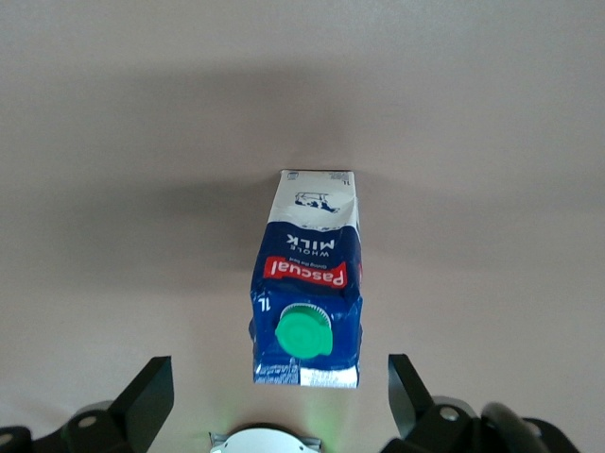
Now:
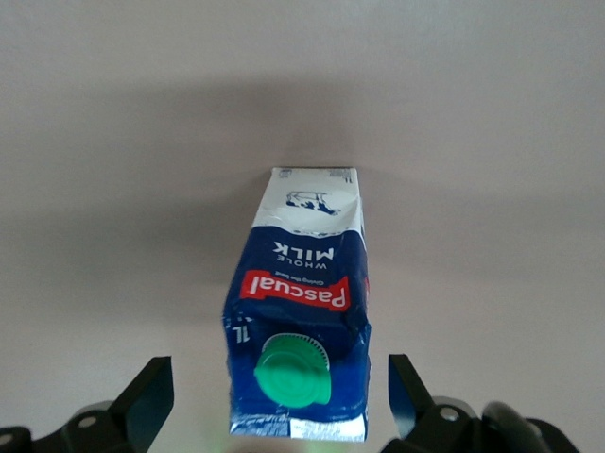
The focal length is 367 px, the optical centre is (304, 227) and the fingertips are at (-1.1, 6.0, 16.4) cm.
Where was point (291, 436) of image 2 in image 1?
[301, 384]
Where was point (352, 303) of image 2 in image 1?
[348, 282]
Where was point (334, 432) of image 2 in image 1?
[333, 380]
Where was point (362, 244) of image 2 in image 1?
[357, 237]
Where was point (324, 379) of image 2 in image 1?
[327, 337]
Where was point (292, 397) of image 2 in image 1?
[303, 351]
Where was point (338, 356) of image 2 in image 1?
[338, 320]
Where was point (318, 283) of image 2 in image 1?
[322, 267]
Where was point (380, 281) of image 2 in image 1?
[374, 268]
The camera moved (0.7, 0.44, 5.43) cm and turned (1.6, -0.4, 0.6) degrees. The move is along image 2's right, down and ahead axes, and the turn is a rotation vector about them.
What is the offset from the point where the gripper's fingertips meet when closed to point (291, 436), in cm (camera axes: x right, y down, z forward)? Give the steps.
Match in image 1: (301, 384)
Lens distortion: small
Corrected for the turn = (301, 384) rotated by (-1.6, 0.4, -0.6) degrees = (305, 396)
Parallax in y = 396 - 436 = -40 px
Pixels from centre = 396 - 227 = 169 px
Depth = (focal length * move down - pixels from centre * move ahead) / parallax = (367 * 0.44 - 169 * 5.43) / (-40) = (161.48 - 917.67) / (-40) = -756.19 / (-40) = 18.9 cm
Right of the camera = (x - centre x) * depth / focal length = (291 - 304) * 18.9 / 367 = -0.7 cm
Down from the camera = (y - centre y) * depth / focal length = (436 - 227) * 18.9 / 367 = 10.8 cm
Offset = (right, down, depth) - fingertips = (-0.7, 10.8, 18.9) - (-1.1, 6.0, 16.4) = (0.4, 4.8, 2.5) cm
Between the fingers? no
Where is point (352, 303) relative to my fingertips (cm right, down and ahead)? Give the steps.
Match in image 1: (348, 282)
Lens distortion: small
Corrected for the turn = (348, 282) rotated by (-1.6, 0.4, -0.6) degrees = (351, 292)
Parallax in y = 292 - 303 = -11 px
Pixels from centre = 292 - 227 = 65 px
Depth = (focal length * move down - pixels from centre * move ahead) / parallax = (367 * 0.44 - 65 * 5.43) / (-11) = (161.48 - 352.95) / (-11) = -191.47 / (-11) = 17.4 cm
Right of the camera = (x - centre x) * depth / focal length = (352 - 304) * 17.4 / 367 = 2.3 cm
Down from the camera = (y - centre y) * depth / focal length = (303 - 227) * 17.4 / 367 = 3.6 cm
Offset = (right, down, depth) - fingertips = (2.3, 3.6, 17.4) - (-1.1, 6.0, 16.4) = (3.4, -2.4, 1.0) cm
Between the fingers? no
